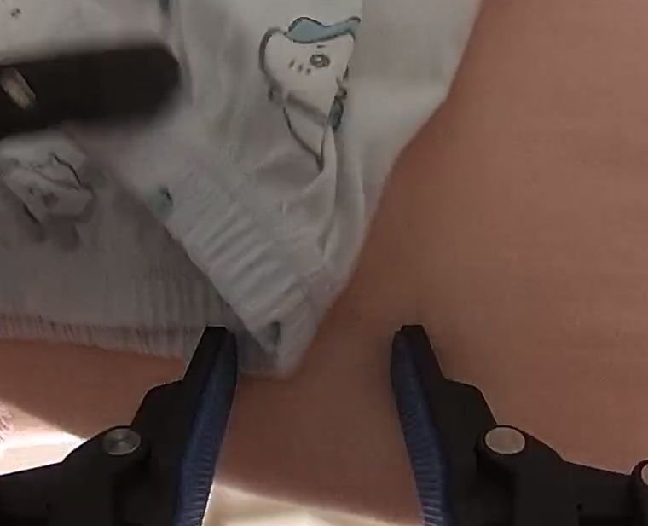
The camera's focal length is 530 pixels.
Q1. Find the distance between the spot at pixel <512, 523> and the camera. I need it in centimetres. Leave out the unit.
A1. 6.3

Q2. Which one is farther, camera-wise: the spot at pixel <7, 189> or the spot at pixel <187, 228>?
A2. spot at pixel <7, 189>

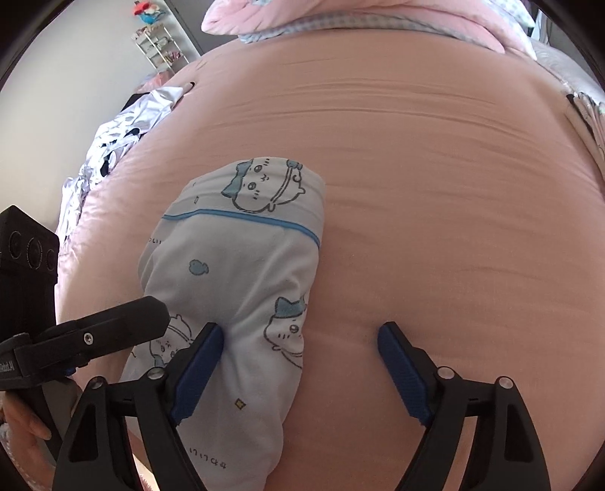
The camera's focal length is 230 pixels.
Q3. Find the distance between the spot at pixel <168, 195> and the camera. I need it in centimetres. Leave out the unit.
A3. 22.1

